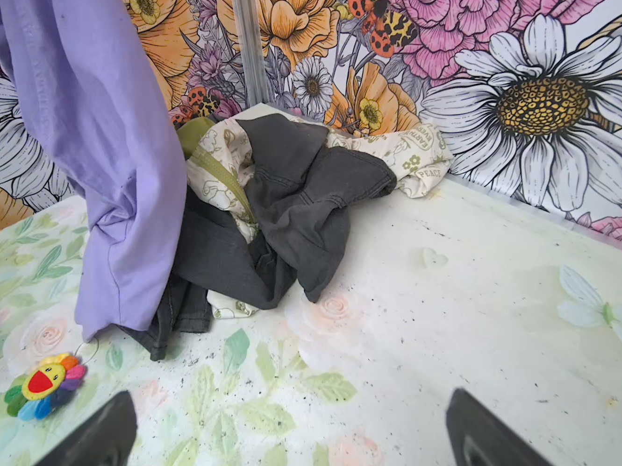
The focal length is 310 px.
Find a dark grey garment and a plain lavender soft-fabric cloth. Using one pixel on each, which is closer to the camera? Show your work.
Dark grey garment: pixel (310, 180), depth ~ 46.3 cm
Plain lavender soft-fabric cloth: pixel (54, 14), depth ~ 26.4 cm
Compare the depths: 26.4 < 46.3
Closer: plain lavender soft-fabric cloth
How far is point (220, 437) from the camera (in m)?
0.309
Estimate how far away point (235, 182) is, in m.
0.385
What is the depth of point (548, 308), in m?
0.368
